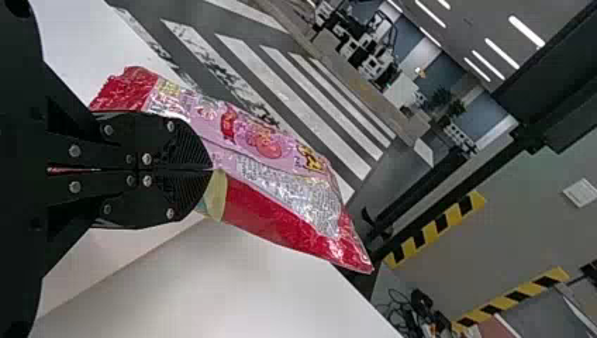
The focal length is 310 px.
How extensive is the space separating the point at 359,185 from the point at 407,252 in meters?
0.929

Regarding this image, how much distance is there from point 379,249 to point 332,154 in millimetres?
1756

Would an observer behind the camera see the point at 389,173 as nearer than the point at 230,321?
No

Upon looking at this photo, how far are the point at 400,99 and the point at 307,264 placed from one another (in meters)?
8.478

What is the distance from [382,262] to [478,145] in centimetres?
1312.8

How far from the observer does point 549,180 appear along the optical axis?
1.720m

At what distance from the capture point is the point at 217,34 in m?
3.367

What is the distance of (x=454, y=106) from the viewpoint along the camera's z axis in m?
13.294

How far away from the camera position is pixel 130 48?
21.97 inches

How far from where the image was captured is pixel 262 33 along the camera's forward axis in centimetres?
483.2

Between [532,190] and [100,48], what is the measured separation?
2.121m

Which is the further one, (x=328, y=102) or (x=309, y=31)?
(x=309, y=31)

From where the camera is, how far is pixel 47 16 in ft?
1.547

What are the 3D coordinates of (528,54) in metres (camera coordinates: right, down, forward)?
(4.319, -2.177, 5.807)

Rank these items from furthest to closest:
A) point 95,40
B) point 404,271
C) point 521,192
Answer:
point 404,271
point 521,192
point 95,40

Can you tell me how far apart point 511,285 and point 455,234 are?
443 mm

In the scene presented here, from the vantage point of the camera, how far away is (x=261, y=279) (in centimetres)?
43.6

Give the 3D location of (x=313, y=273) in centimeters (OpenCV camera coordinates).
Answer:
(1.7, 17.9, 51.6)

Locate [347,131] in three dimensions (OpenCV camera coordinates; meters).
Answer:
(0.570, -0.469, 3.994)

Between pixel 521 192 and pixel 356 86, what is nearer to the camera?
pixel 521 192

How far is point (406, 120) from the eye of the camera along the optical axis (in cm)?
742.2

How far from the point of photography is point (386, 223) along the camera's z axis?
2.152 metres

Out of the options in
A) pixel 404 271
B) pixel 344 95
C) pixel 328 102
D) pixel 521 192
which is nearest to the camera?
pixel 521 192
